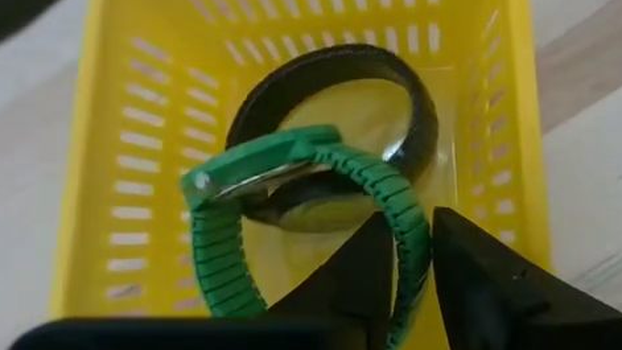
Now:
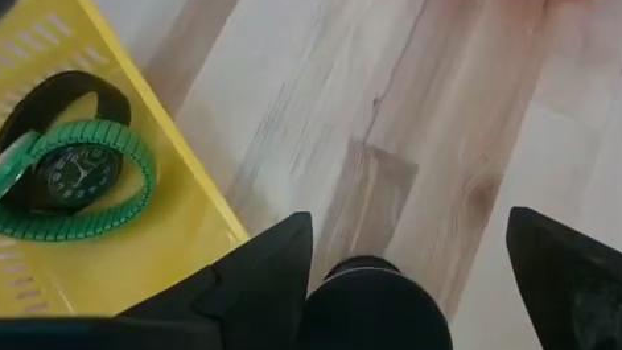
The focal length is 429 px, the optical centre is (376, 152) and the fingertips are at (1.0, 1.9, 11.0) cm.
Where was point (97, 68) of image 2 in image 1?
[421, 53]
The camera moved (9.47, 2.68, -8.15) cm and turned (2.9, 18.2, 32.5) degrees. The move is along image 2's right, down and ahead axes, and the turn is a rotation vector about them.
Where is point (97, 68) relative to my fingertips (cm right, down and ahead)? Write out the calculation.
Match in image 1: (421, 53)
Lens distortion: small
With the camera's turn undone = (421, 53) rotated by (-2.9, -18.2, -32.5) degrees = (234, 101)
Disparity in x = 234 - 97 = 137 px
Pixels from centre = 234 - 376 = -142 px
Depth = (focal length × move right - pixels from centre × move ahead) / disparity = (429 × 9.47 - (-142) × (-8.15)) / 137 = (4062.63 - 1157.3) / 137 = 2905.33 / 137 = 21.2 cm
Right of the camera ≈ -14.0 cm
Down from the camera ≈ -4.2 cm
From the fingertips = (right, down, depth) - fingertips = (-14.0, -4.2, 21.2) - (1.0, 1.9, 11.0) = (-15.0, -6.1, 10.2) cm
Would closing now pinch that exact spot? no
